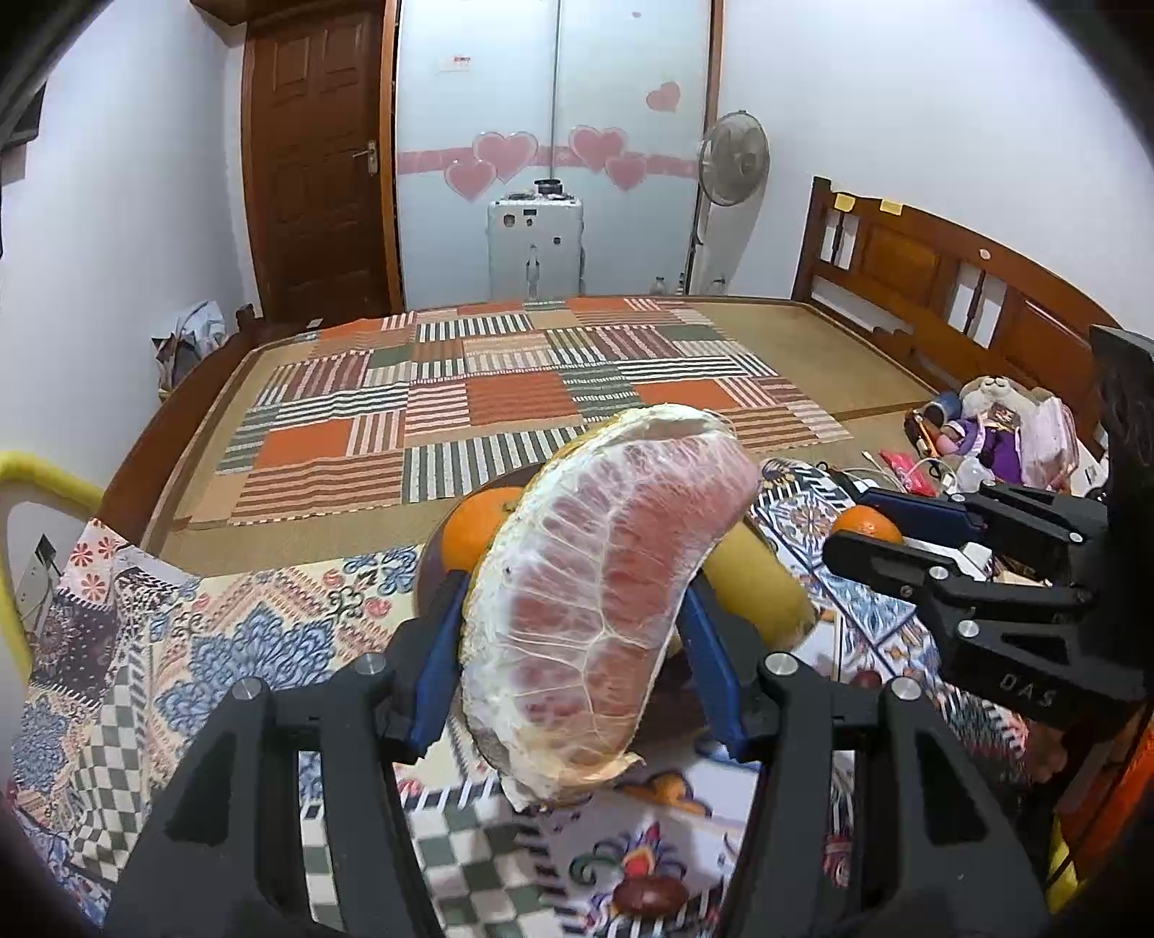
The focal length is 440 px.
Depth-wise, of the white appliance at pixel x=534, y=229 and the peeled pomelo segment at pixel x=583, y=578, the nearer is the peeled pomelo segment.
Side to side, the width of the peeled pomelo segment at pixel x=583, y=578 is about 1.9 in.
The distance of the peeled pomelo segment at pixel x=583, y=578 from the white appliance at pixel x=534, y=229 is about 64.7 in.
